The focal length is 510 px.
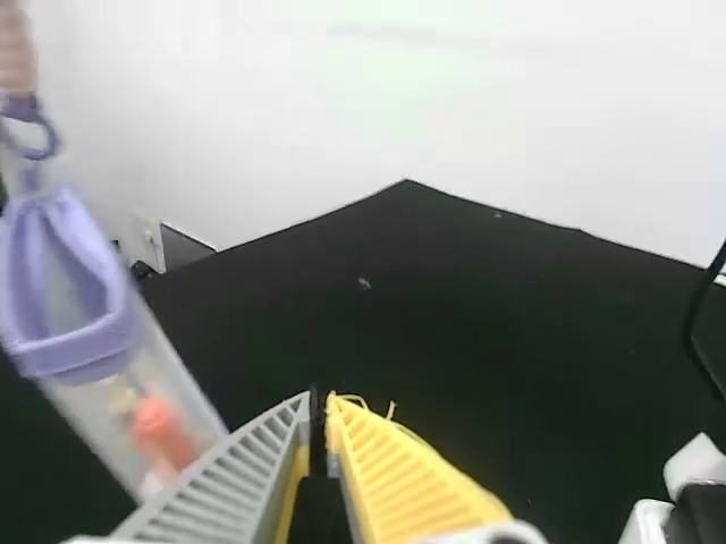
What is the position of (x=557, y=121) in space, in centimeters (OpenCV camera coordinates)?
(26.4, -18.6, 65.9)

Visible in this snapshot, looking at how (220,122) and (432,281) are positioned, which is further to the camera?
(220,122)

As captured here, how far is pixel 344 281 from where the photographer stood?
21.29 inches

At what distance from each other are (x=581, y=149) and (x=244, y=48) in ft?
2.438

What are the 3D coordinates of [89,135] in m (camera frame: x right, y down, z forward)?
(-0.843, -0.427, 1.670)

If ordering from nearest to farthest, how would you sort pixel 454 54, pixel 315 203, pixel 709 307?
pixel 709 307, pixel 454 54, pixel 315 203

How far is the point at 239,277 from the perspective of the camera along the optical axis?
548mm

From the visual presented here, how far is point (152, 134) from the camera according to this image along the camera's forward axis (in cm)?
157.4

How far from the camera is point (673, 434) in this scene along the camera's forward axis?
0.371m

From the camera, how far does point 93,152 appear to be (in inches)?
66.71

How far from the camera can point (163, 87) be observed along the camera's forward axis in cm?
141.3

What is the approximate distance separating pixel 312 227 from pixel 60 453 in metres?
0.375

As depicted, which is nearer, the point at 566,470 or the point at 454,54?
the point at 566,470

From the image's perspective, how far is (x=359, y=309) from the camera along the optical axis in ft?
1.634

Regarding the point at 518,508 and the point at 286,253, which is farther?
the point at 286,253

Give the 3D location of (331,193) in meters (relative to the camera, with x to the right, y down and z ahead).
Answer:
(-0.037, -0.151, 1.040)

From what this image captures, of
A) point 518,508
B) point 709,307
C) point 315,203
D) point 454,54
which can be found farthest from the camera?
point 315,203

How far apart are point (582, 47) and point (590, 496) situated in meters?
0.507

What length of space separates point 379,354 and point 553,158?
40.2cm

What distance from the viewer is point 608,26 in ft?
1.904

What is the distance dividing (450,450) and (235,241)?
3.778 feet

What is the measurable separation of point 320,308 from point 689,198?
442 mm

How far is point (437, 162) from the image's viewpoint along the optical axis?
81.7 centimetres
